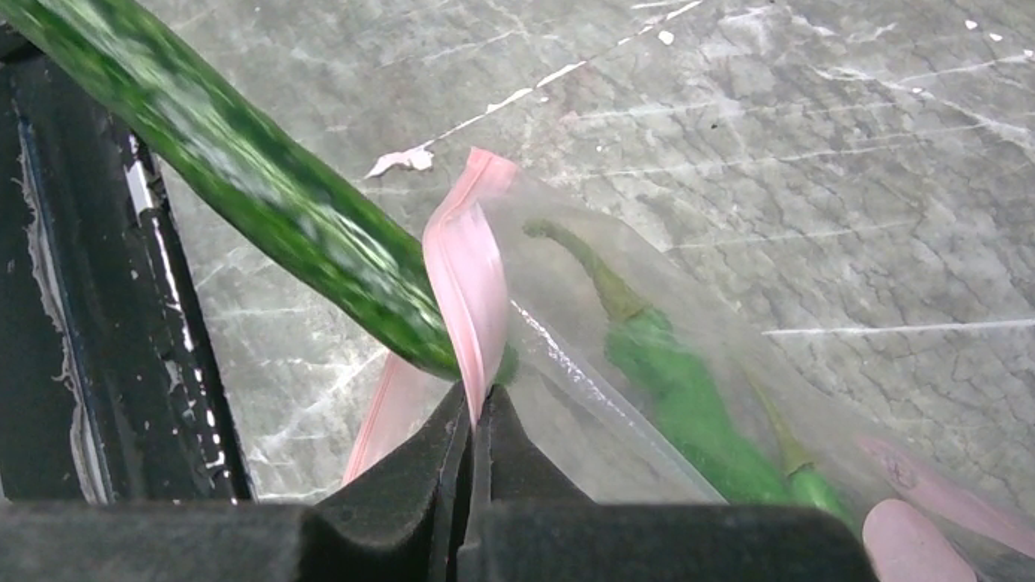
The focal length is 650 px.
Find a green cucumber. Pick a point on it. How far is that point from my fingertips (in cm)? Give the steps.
Where the fingertips would meet: at (478, 397), depth ≈ 14.9 cm
Green cucumber: at (275, 191), depth ≈ 17.0 cm
Forward = object depth - fingertip depth = 17.0 - 14.9 = 2.1 cm
Right of the fingertips ≈ -5.4 cm
Down from the fingertips ≈ -5.1 cm
Distance = sqrt(forward^2 + right^2 + down^2) = sqrt(2.1^2 + (-5.4)^2 + (-5.1)^2) = 7.7 cm
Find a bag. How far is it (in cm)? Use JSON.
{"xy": [674, 415], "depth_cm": 24.1}
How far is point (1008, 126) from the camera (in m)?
0.252
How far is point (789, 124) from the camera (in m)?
0.271
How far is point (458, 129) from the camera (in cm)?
30.6
